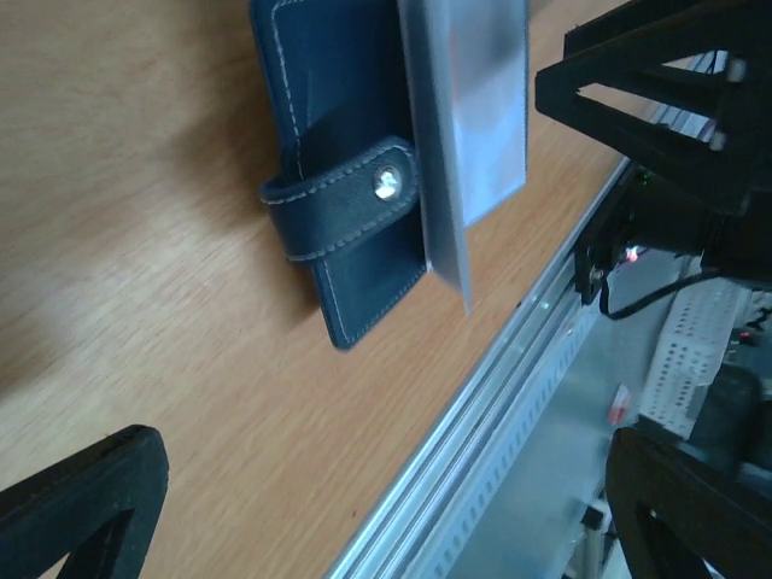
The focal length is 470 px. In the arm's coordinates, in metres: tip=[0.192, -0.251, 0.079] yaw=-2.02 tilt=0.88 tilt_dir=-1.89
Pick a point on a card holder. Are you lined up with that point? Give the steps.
Card holder: pixel (341, 202)
Where the gripper would land if lowered straight down: (211, 352)
Offset right in the image: about 0.021 m
Offset up in the image: about 0.044 m
Image right, in the arm's axes = (cos(yaw), sin(yaw)) = (cos(-2.02), sin(-2.02)) = (-0.434, -0.901)
Image up, in the arm's axes = (-sin(yaw), cos(yaw)) = (0.901, -0.434)
Move = offset right * image right + offset up * image up = 0.021 * (-0.434, -0.901) + 0.044 * (0.901, -0.434) = (0.031, -0.038) m
Target = tip + move = (0.192, -0.251) + (0.031, -0.038) = (0.223, -0.289) m
Length of the move = sqrt(0.031^2 + (-0.038)^2) = 0.049 m
Lined up (within 0.02 m)? 0.049 >= 0.02, so no
